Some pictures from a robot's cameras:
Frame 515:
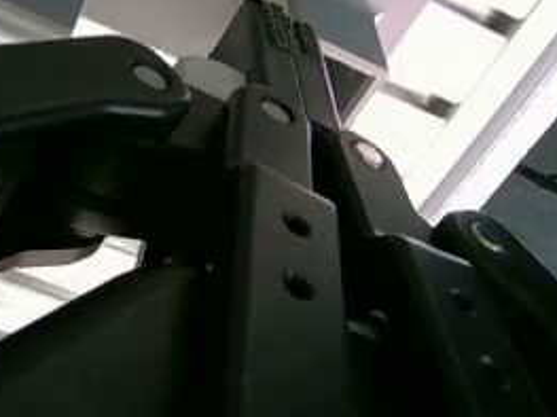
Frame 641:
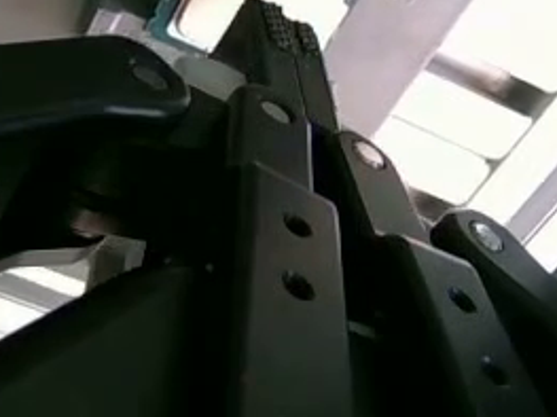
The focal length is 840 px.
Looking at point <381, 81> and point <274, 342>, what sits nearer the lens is point <274, 342>.
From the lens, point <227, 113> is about twelve centimetres away.
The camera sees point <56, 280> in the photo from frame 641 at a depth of twenty-four centimetres.
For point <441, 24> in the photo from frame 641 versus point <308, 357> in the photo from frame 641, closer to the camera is point <308, 357> in the photo from frame 641.
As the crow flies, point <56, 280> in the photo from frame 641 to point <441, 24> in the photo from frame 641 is thirteen centimetres.
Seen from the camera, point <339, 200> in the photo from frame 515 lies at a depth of twelve centimetres.
